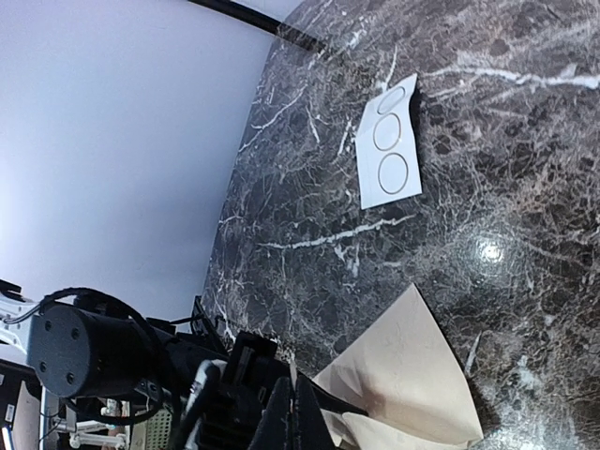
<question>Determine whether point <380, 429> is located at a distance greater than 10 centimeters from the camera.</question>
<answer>Yes.</answer>
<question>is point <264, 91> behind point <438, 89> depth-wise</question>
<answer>Yes.</answer>
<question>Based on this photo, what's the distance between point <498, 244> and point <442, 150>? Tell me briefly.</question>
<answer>8.1 centimeters or so.</answer>
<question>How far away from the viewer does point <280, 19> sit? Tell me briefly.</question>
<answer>Maybe 72.1 centimeters.</answer>
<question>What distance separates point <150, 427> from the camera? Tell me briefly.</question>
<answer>Close to 66.5 centimeters.</answer>
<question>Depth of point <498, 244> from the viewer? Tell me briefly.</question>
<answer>15.3 centimeters, roughly.</answer>
